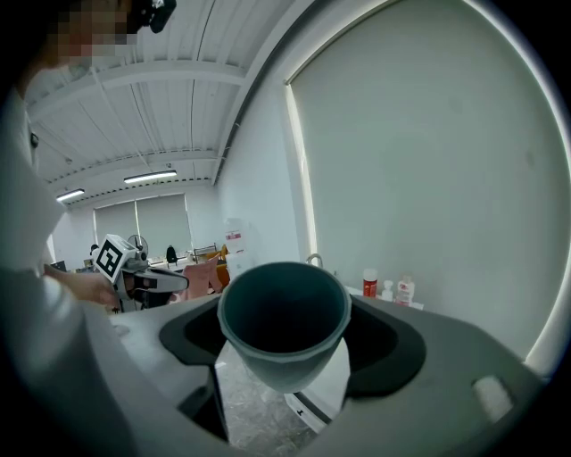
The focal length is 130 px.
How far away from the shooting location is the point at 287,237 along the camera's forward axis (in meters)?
1.090

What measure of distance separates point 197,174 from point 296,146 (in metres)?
4.049

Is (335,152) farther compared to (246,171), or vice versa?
(246,171)

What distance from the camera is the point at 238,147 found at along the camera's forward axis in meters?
1.814

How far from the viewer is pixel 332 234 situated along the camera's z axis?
915mm

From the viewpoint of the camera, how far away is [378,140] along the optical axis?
0.542 m

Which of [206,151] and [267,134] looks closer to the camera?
[267,134]

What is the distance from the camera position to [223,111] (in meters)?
1.475

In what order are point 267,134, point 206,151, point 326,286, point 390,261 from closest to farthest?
point 326,286
point 390,261
point 267,134
point 206,151

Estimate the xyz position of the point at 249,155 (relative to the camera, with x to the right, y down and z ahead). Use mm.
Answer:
(-445, -878, 1505)

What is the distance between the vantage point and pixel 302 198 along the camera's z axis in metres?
1.007

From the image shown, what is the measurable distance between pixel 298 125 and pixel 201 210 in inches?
173.66

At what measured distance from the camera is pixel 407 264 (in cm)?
52.7

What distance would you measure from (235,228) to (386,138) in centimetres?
172.8

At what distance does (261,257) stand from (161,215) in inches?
173.32

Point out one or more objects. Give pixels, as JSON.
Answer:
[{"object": "cup", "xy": [286, 353]}]

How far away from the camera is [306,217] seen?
3.389 feet

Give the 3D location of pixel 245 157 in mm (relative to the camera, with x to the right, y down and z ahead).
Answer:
(-525, -920, 1617)
